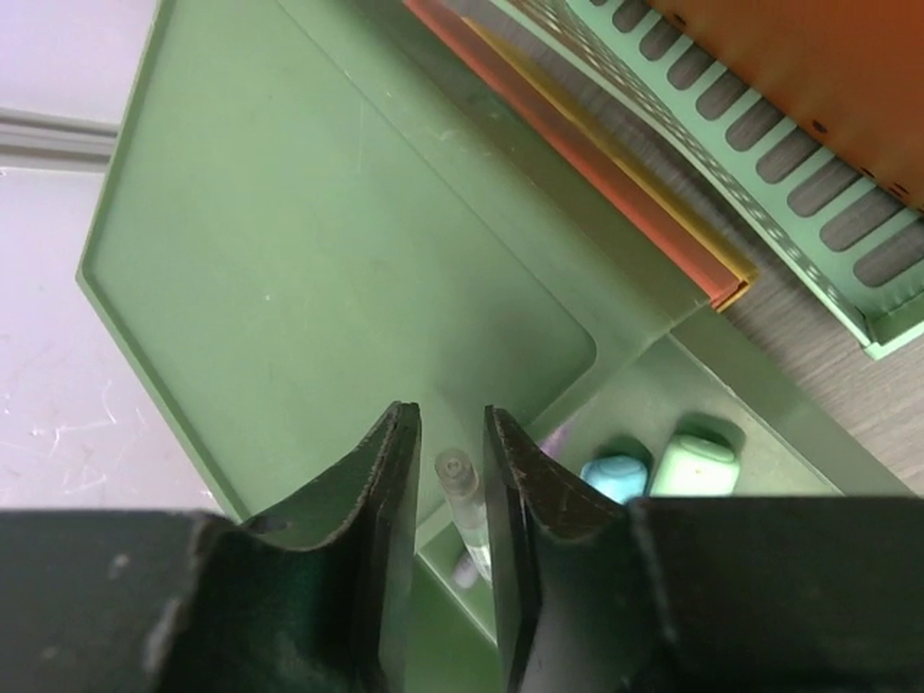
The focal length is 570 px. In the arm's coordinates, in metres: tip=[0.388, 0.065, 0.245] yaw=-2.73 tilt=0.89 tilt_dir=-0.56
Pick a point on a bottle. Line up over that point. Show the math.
Bottle: pixel (464, 490)
Where the gripper would land: (471, 409)
Offset right in the picture: about 0.008 m
Offset up in the picture: about -0.016 m
Picture right, in the arm's axes = (cos(yaw), sin(yaw)) = (cos(-2.73), sin(-2.73)) = (-0.916, -0.400)
Picture up, in the arm's axes = (-sin(yaw), cos(yaw)) = (0.400, -0.916)
Move = offset right * picture right + offset up * picture up = 0.008 * (-0.916, -0.400) + (-0.016) * (0.400, -0.916) = (-0.014, 0.011) m
Goal = tip + move = (0.388, 0.065) + (-0.014, 0.011) = (0.374, 0.076) m
Distance to move = sqrt((-0.014)^2 + 0.011^2) = 0.018 m
Lined up before the move (within 0.02 m)? 0.018 < 0.02, so yes
